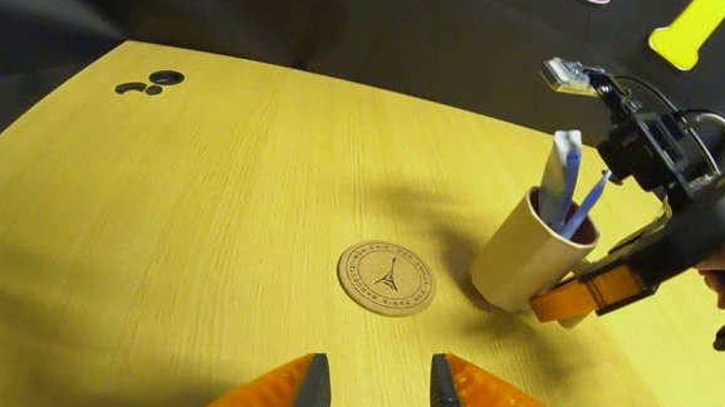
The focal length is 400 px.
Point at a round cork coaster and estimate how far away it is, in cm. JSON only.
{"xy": [387, 282], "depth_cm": 32.8}
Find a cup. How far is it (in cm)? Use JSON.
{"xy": [527, 256], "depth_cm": 30.4}
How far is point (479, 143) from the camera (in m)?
0.645
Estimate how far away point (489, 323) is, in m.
0.326
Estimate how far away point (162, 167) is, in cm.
35.7
